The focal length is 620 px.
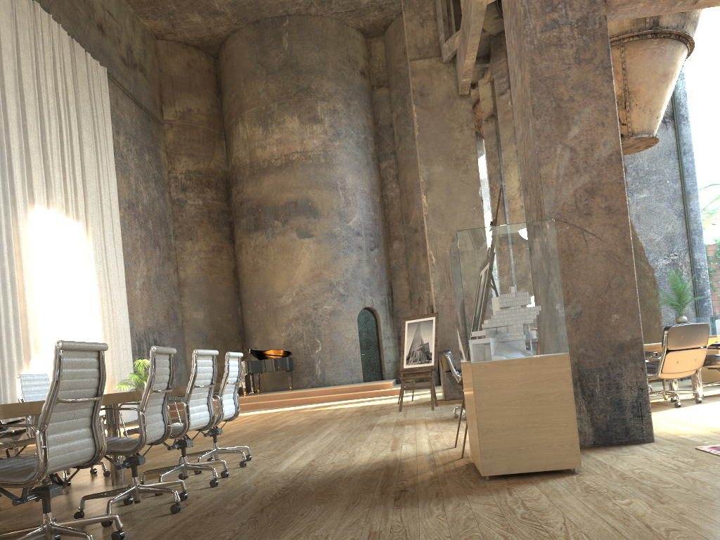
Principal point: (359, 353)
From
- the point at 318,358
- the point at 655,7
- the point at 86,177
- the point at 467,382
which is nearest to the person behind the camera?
the point at 467,382

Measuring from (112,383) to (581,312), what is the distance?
38.3ft

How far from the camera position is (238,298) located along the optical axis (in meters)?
20.4

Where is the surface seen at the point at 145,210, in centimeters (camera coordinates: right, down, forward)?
(-590, -393, 1698)

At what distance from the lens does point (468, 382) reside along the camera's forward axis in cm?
402

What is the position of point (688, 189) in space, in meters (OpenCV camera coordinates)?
(13.85, -6.93, 26.09)

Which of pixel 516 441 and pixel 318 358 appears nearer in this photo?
pixel 516 441

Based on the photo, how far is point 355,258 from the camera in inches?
739

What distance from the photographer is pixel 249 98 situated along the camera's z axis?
18914mm

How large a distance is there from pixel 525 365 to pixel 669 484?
1.01 metres

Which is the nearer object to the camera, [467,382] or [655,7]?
[467,382]

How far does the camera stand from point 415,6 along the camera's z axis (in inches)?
466

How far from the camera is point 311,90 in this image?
1858cm

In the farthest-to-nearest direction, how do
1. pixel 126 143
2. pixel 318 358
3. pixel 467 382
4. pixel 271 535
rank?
pixel 318 358, pixel 126 143, pixel 467 382, pixel 271 535

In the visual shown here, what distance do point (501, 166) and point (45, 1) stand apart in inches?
400

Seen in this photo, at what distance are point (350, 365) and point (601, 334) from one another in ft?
46.1

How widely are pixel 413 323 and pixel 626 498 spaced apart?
288 inches

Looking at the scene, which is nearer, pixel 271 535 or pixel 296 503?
pixel 271 535

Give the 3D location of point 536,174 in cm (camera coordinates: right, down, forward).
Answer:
(136, -139, 478)

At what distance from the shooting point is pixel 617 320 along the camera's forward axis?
4.59m

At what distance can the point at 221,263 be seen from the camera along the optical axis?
65.1 feet

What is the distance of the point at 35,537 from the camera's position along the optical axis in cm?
288

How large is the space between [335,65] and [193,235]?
22.3ft
